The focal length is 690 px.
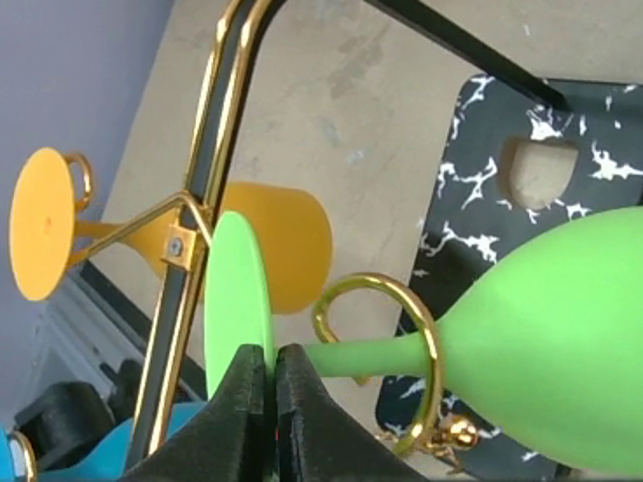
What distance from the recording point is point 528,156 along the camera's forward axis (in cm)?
46.7

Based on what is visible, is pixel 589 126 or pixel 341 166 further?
pixel 341 166

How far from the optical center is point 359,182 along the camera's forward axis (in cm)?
56.7

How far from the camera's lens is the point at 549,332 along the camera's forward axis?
16.8 centimetres

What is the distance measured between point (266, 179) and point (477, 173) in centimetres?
22.5

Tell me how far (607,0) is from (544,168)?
11.2 cm

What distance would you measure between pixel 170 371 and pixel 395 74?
368 millimetres

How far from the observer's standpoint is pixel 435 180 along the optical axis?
52.0cm

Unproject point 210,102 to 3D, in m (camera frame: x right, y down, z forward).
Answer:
(-0.041, -0.051, 0.255)

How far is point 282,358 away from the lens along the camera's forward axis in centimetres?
13.1

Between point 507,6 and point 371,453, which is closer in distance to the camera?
point 371,453

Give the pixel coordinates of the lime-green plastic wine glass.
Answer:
[633, 334]

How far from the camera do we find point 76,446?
0.552m

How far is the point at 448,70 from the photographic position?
20.69 inches

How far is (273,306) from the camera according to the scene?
0.401 meters

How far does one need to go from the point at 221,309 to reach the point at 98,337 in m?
0.658

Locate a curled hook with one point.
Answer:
[369,285]

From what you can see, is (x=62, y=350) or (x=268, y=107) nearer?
(x=268, y=107)

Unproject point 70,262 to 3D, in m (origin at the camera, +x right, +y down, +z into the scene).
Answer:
(-0.114, 0.010, 0.305)
